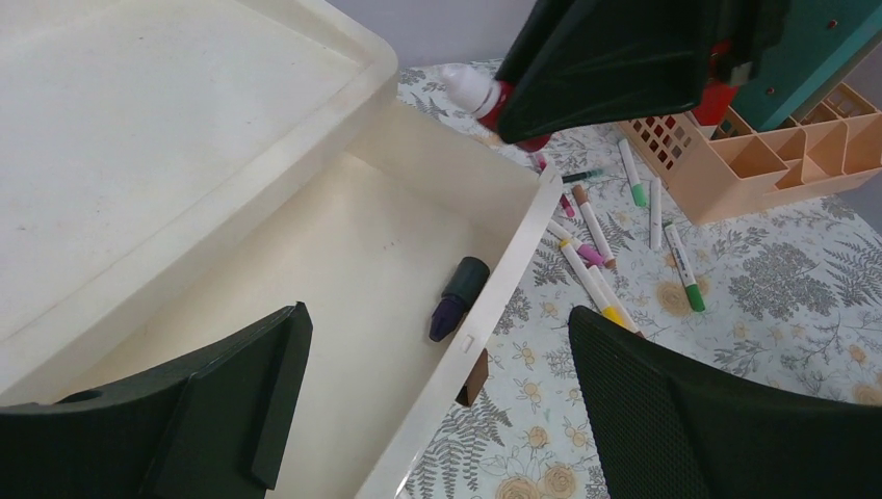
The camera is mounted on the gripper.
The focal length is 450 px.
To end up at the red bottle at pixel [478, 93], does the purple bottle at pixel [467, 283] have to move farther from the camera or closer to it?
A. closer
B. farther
A.
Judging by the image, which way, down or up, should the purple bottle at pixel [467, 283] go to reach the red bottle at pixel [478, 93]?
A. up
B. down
A.
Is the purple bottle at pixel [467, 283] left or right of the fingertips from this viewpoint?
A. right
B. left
A.
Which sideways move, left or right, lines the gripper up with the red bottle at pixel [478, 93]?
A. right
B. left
A.
